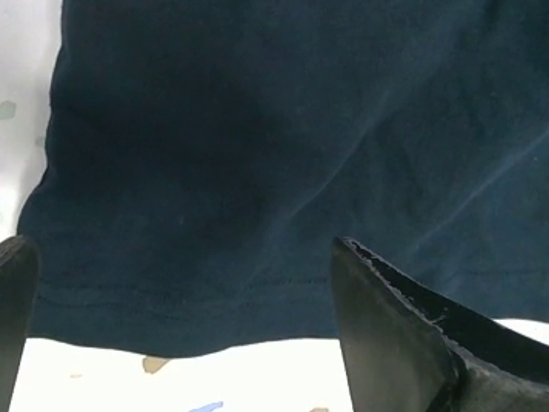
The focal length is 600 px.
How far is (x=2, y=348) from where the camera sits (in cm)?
12.0

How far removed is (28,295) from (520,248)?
6.63 inches

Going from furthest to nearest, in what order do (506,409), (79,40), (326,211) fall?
(326,211) → (79,40) → (506,409)

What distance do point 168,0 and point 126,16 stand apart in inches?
0.45

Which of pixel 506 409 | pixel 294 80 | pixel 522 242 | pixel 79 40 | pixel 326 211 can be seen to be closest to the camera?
pixel 506 409

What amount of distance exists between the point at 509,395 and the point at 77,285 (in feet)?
0.49

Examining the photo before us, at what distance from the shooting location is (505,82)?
184mm

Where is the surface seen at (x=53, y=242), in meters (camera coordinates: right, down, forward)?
(-0.067, 0.011, 0.178)

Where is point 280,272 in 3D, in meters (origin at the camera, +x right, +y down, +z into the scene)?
(0.002, 0.023, 0.210)

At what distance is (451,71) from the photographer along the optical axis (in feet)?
0.59

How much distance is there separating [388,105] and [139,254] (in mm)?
89

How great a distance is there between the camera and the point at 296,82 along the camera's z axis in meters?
0.17

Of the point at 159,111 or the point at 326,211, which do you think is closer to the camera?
the point at 159,111

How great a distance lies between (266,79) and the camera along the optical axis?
0.551ft

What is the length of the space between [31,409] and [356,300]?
0.15m

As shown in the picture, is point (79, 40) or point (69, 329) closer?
point (79, 40)

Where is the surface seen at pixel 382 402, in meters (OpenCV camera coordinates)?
(0.018, 0.034, 0.110)

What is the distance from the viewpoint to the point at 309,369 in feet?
0.79

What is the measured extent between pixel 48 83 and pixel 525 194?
15.8 centimetres

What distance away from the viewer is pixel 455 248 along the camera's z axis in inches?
8.58

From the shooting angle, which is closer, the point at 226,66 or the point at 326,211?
the point at 226,66

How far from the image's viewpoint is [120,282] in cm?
19.3

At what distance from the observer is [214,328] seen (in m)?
0.22
